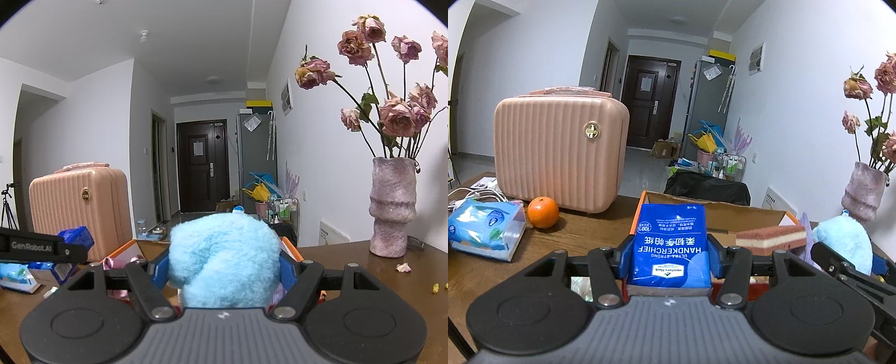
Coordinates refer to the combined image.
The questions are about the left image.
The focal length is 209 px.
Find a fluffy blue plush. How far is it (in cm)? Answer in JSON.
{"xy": [224, 260], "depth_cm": 11.2}
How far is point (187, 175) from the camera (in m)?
4.74
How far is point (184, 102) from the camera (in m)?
4.24
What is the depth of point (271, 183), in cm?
250.4
